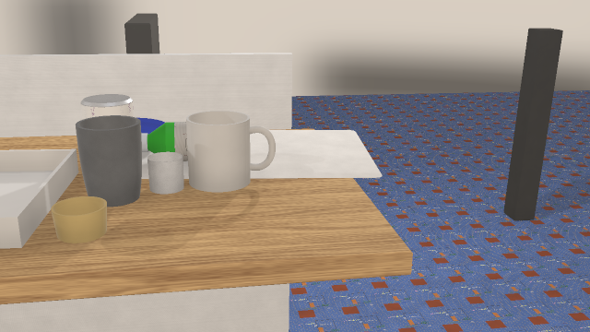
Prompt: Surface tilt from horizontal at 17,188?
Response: 0°

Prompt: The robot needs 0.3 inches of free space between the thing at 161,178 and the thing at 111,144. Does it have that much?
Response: yes

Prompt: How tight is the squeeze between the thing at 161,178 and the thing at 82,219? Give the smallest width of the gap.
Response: 4.4 inches

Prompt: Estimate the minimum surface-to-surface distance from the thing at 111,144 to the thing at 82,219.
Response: 1.8 inches

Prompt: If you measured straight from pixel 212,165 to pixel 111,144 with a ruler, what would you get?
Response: 5.5 inches

